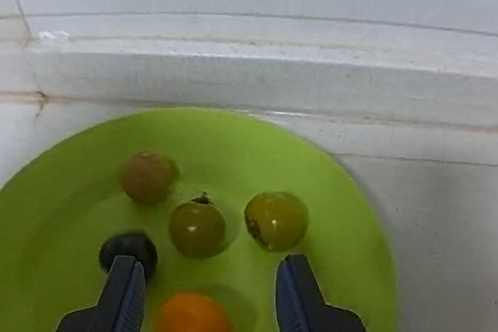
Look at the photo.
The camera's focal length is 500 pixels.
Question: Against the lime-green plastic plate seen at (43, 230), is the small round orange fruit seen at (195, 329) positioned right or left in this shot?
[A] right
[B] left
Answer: A

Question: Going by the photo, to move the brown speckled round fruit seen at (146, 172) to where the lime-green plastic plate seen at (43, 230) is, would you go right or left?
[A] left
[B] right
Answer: A

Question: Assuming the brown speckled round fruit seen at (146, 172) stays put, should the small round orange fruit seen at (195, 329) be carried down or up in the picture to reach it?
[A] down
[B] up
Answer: B

